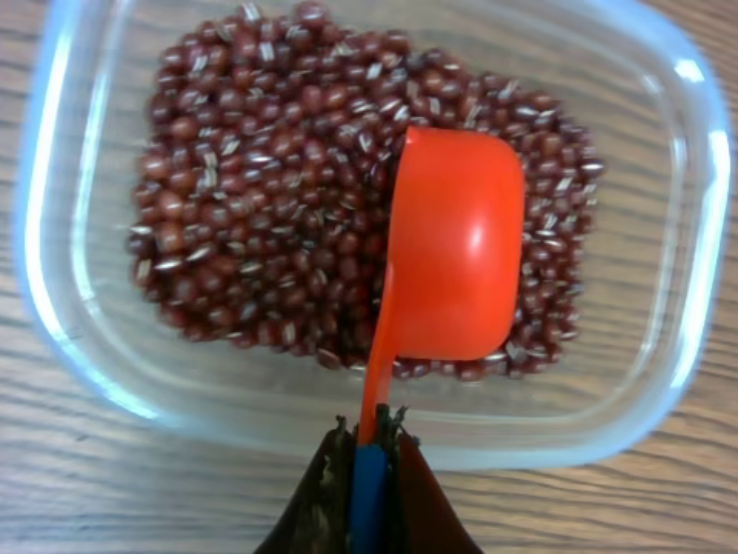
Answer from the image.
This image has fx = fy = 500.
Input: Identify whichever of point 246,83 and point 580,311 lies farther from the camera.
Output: point 580,311
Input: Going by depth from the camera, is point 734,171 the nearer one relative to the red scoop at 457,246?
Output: no
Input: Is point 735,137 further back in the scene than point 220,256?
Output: yes
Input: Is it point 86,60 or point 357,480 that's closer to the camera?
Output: point 357,480
